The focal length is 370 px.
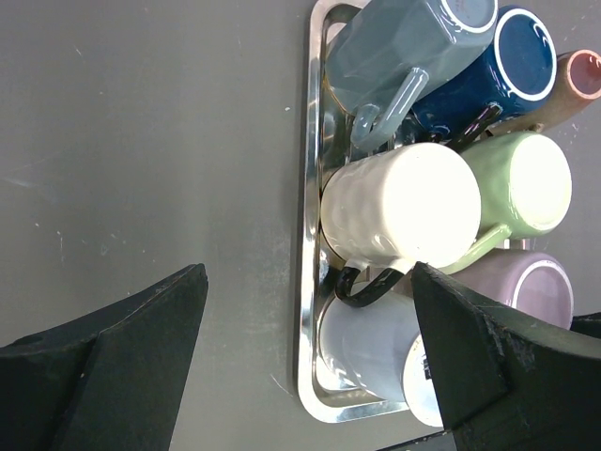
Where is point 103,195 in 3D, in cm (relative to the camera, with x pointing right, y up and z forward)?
(-13.0, 2.0, 23.5)

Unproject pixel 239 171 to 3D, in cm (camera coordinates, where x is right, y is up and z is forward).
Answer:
(-4.8, 4.0, 27.1)

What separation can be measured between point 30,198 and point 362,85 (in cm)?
23.4

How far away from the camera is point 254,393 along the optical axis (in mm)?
270

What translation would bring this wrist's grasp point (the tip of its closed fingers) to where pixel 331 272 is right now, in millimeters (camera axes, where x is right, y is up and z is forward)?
(20, -19, 148)

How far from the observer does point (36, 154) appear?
0.724 ft

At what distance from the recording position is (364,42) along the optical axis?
9.97 inches

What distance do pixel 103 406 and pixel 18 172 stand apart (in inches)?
7.98

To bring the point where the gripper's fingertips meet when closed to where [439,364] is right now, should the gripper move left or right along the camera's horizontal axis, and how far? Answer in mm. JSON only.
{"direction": "right", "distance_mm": 42}

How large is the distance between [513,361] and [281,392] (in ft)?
0.770

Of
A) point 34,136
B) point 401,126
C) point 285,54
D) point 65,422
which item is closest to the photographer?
point 65,422

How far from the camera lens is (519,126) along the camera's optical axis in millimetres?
341

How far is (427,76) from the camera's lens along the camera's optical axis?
9.41 inches

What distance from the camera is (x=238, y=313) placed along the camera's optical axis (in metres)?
0.267

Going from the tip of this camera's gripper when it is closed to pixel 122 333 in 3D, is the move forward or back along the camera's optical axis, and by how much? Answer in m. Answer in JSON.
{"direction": "back", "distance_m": 0.064}

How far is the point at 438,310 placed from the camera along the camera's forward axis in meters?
0.118

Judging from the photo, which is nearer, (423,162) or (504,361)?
(504,361)

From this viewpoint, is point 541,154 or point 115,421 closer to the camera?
point 115,421

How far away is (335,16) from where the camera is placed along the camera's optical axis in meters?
0.304

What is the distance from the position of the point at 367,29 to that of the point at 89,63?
0.605 ft

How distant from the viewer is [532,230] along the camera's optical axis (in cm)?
27.1

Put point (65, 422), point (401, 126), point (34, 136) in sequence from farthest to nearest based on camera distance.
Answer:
point (401, 126) → point (34, 136) → point (65, 422)

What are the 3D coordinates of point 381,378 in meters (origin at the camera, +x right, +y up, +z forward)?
(0.049, -0.097, 0.234)

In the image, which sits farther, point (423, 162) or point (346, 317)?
point (346, 317)

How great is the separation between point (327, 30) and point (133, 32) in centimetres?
14.9

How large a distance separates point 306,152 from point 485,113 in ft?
0.462

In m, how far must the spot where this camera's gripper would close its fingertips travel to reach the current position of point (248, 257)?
0.130
